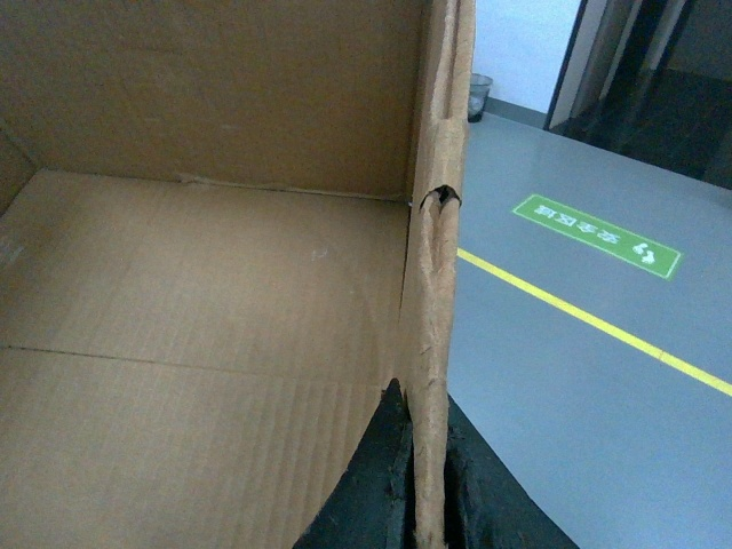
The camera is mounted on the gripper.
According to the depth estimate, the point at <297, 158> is 305 millimeters from the camera.
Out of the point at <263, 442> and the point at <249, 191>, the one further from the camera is the point at <249, 191>.
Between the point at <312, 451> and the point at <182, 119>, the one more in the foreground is the point at <312, 451>.
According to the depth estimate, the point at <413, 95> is 248 millimeters from the camera.
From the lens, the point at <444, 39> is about 125 millimeters away.
